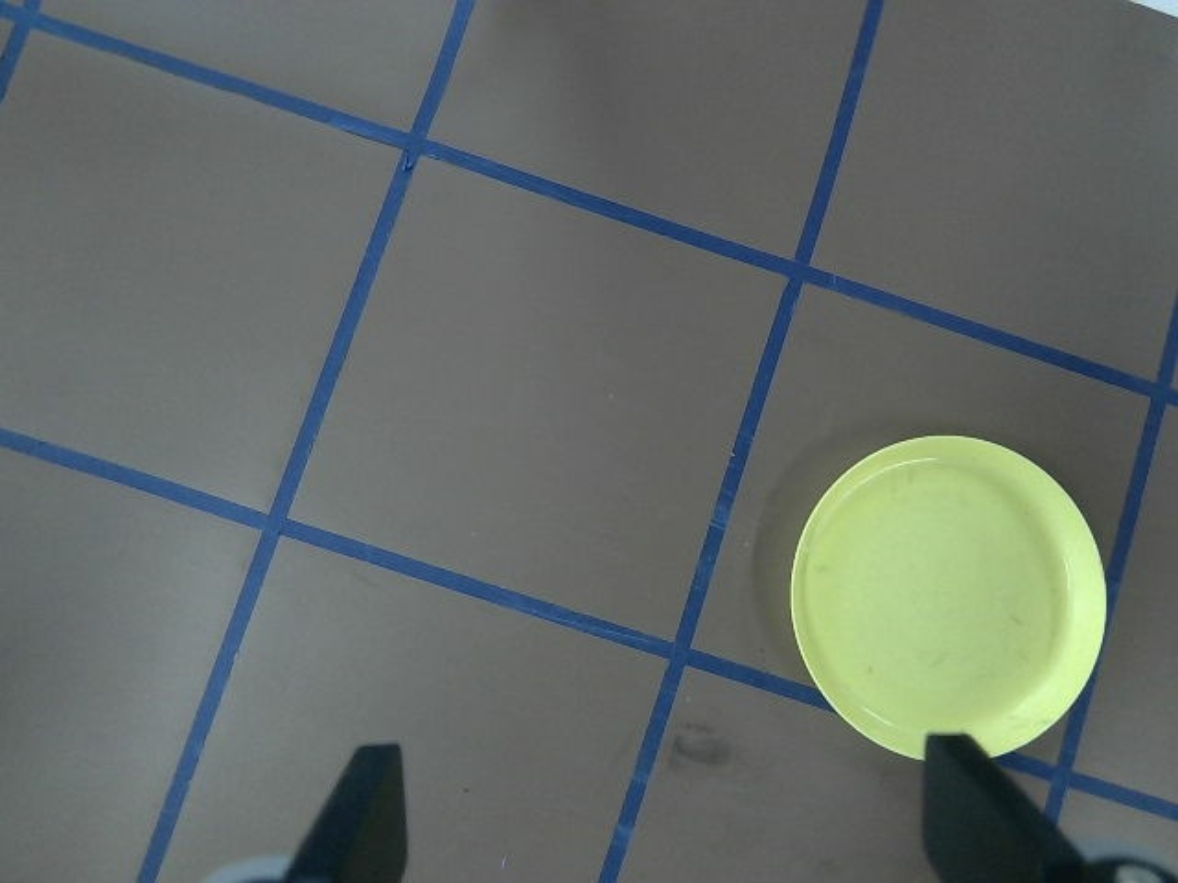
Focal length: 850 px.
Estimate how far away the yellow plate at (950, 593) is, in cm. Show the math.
Real size ~ 18.4 cm
Edge pixels: (790, 597), (1105, 597)
Size in pixels = 1105 - 790 = 315 px
Depth = focal length * real size / size in pixels = 850 * 18.4 / 315 = 49.7 cm
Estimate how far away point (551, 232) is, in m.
0.505
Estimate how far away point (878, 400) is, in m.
0.507
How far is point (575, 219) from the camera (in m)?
0.507
